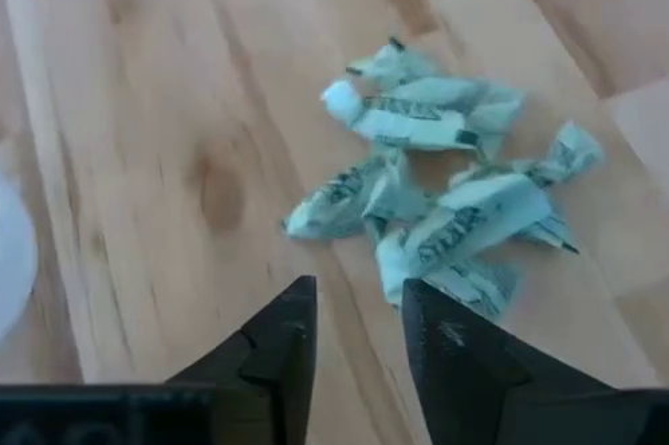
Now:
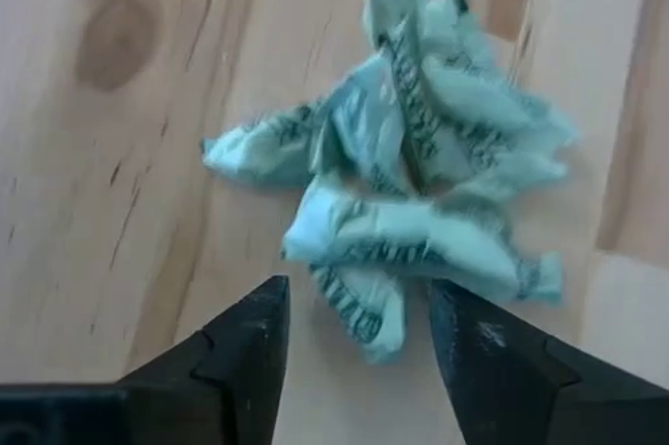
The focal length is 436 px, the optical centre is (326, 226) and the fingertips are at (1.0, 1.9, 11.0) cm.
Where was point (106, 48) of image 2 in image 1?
[217, 205]
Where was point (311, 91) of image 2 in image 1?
[342, 163]
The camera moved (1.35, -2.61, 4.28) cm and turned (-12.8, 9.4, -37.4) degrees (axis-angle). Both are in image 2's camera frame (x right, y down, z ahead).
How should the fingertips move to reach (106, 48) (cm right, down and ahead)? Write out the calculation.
Same point in image 1: (217, 205)
Lens distortion: small
Corrected for the turn = (217, 205) rotated by (12.8, -9.4, 37.4) degrees = (207, 13)
Shift in x = 207 - 106 = 101 px
Pixels from centre = 207 - 326 = -119 px
Depth = (focal length × move right - pixels from centre × move ahead) / shift = (436 × 1.35 - (-119) × 4.28) / 101 = (588.6 - (-509.32)) / 101 = 1097.92 / 101 = 10.9 cm
Right of the camera = (x - centre x) × depth / focal length = (106 - 326) × 10.9 / 436 = -5.5 cm
Down from the camera = (y - centre y) × depth / focal length = (48 - 226) × 10.9 / 436 = -4.5 cm
Offset = (right, down, depth) - fingertips = (-5.5, -4.5, 10.9) - (1.0, 1.9, 11.0) = (-6.5, -6.4, -0.1) cm
Between the fingers? no
